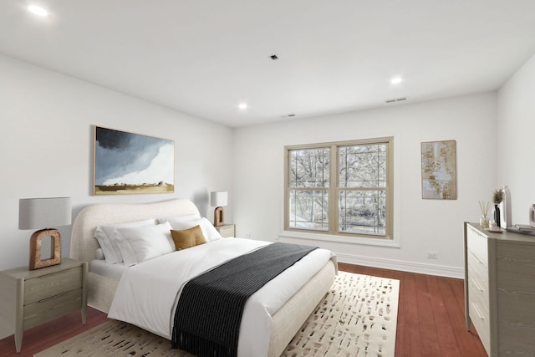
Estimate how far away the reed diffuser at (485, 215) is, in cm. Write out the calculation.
Endpoints: (484, 200), (484, 227)
Actual span ≈ 22.5 cm
Span in pixels = 227 - 200 = 27 px
Focal length ≈ 260 px
Depth = focal length × actual span / span in pixels = 260 × 22.5 / 27 = 216.7 cm
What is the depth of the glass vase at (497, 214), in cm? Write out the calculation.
Endpoints: (496, 203), (497, 227)
Actual span ≈ 19.9 cm
Span in pixels = √((497 - 496)² + (227 - 203)²) = 24 px
Depth = focal length × actual span / span in pixels = 260 × 19.9 / 24 = 215.6 cm
